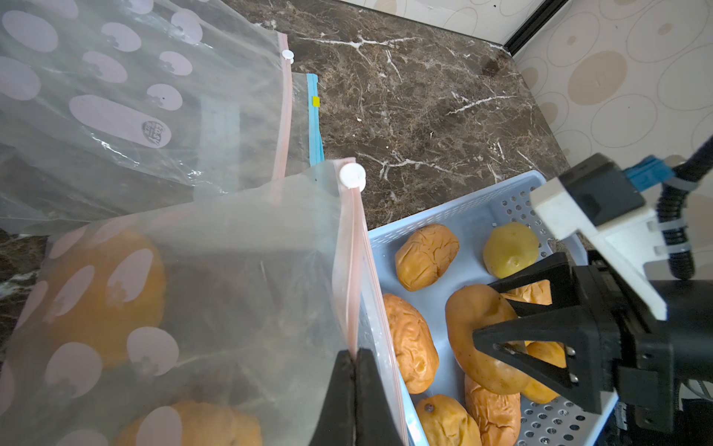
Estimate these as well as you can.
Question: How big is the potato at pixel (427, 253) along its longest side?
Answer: 84 millimetres

